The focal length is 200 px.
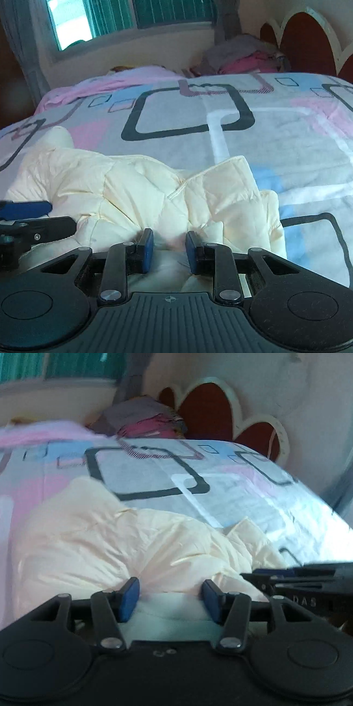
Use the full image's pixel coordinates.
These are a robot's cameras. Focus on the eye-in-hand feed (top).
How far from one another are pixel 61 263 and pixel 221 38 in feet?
6.334

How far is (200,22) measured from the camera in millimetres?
1408

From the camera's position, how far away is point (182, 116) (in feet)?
1.291

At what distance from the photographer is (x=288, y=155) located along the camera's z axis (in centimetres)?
27.0

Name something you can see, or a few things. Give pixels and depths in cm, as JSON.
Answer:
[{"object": "bedsheet", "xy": [279, 141], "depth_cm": 29.7}, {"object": "pink cloth", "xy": [121, 81], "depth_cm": 70.2}]

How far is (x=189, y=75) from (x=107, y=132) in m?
1.306

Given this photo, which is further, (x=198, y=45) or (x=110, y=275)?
(x=198, y=45)

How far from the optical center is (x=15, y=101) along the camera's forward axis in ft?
4.946

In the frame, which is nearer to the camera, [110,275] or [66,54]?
[110,275]

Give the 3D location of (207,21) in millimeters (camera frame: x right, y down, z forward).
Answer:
(289, -1388, 1403)

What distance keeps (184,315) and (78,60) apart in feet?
6.710

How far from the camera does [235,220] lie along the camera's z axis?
13.8cm

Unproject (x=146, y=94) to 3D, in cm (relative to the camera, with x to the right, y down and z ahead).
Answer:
(-8.0, -22.2, 51.3)

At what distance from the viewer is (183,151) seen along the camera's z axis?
309 millimetres

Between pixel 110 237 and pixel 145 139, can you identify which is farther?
pixel 145 139

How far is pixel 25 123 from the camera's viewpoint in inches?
22.31

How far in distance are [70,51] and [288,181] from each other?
2.013m

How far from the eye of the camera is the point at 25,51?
3.870ft
